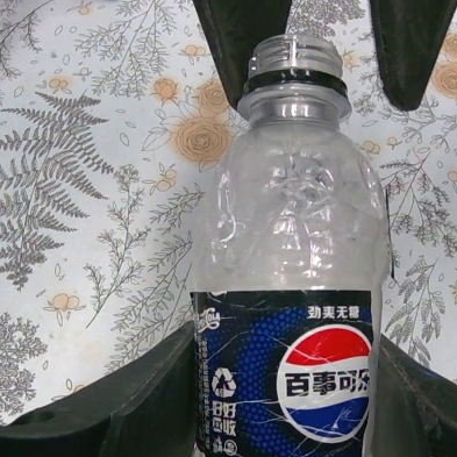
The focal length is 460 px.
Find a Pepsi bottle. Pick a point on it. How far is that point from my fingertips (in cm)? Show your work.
Where the fingertips would meet: pixel (283, 335), depth ≈ 14.9 cm
Pepsi bottle: pixel (292, 247), depth ≈ 10.2 cm
Ahead = object depth − fingertip depth = 10.2 − 14.9 = -4.7 cm
Right of the fingertips ≈ 0.2 cm
Down from the fingertips ≈ -2.5 cm
Straight-line distance = √(ahead² + right² + down²) = √((-4.7)² + 0.2² + (-2.5)²) = 5.3 cm
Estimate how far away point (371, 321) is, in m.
0.109
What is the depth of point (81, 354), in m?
0.280
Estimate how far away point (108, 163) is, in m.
0.328
